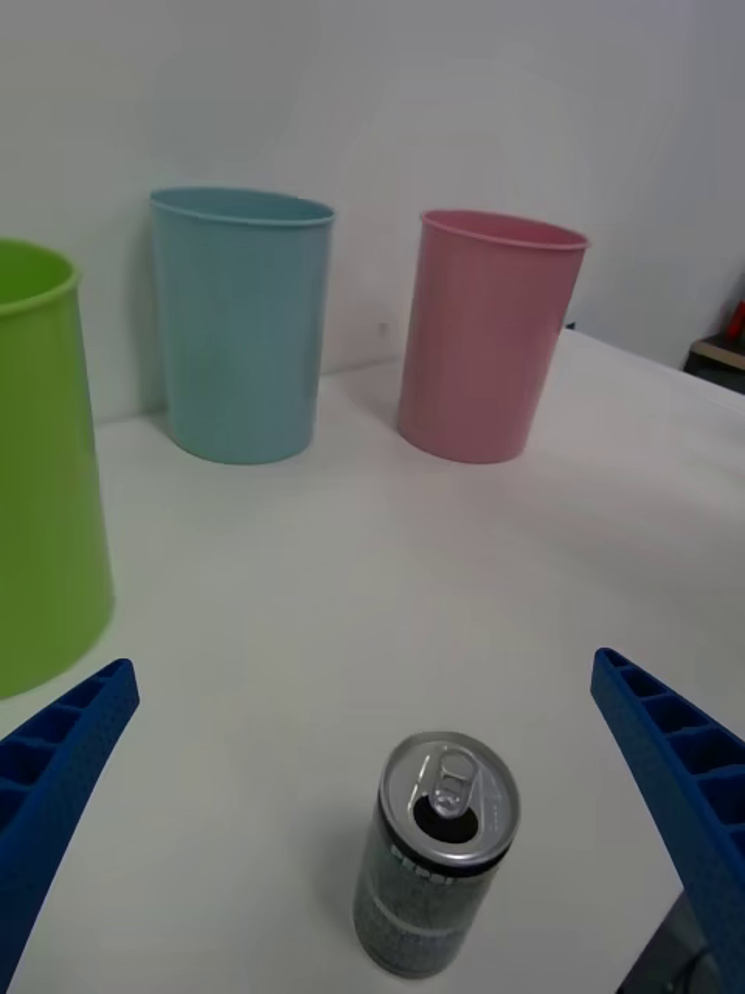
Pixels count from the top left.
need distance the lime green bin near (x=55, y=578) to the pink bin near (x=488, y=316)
42.2 centimetres

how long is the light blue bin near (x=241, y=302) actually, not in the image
26.7 centimetres

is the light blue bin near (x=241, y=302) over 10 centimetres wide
Yes

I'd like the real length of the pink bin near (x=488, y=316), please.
27.1 centimetres

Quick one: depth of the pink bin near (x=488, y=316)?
56.5 centimetres

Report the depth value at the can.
21.8 centimetres

